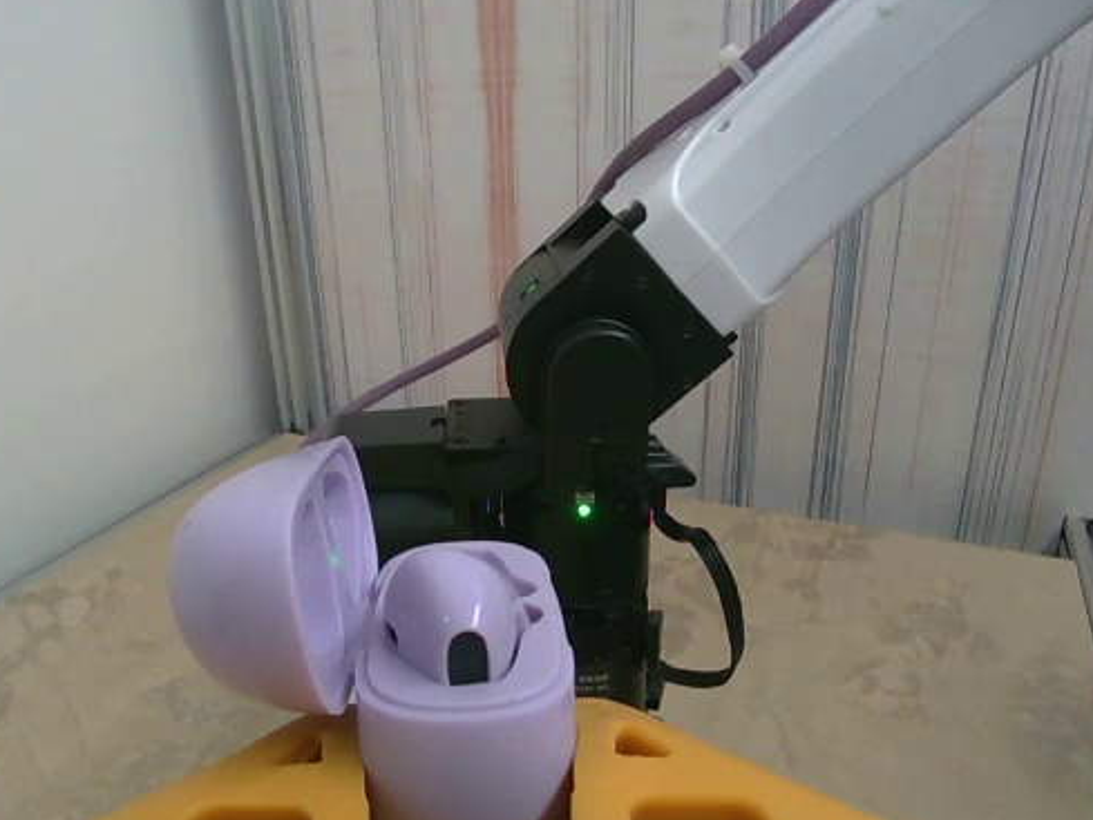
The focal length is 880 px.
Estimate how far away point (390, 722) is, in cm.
7.2
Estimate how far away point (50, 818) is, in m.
0.446
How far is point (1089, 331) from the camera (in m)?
0.626
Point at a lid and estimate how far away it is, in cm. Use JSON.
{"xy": [273, 552], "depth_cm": 7.5}
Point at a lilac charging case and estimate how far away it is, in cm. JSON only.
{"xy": [287, 613], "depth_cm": 7.4}
